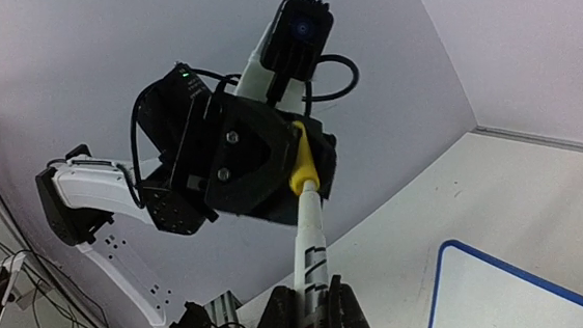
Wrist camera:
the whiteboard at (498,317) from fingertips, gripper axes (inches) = right 6.1; down 6.5; forward 3.1
